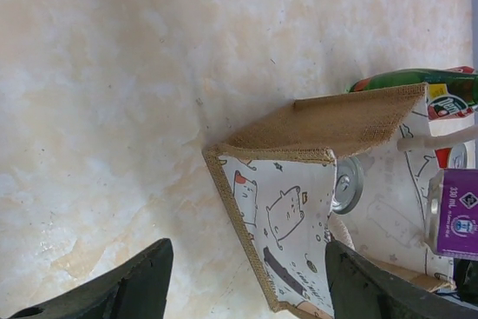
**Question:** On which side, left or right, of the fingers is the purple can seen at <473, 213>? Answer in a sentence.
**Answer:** I'm going with right.

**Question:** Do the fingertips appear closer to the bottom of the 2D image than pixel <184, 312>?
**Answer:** No.

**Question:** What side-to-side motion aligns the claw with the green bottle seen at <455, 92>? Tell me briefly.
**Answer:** Best guess: 217 mm to the right.

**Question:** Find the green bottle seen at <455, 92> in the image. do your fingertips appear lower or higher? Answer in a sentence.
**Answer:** The fingertips are lower in the image.

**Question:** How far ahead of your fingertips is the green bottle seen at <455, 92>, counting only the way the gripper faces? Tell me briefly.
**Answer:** Estimated 240 mm.

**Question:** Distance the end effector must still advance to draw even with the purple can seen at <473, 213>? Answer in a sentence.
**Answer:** It's 59 mm.

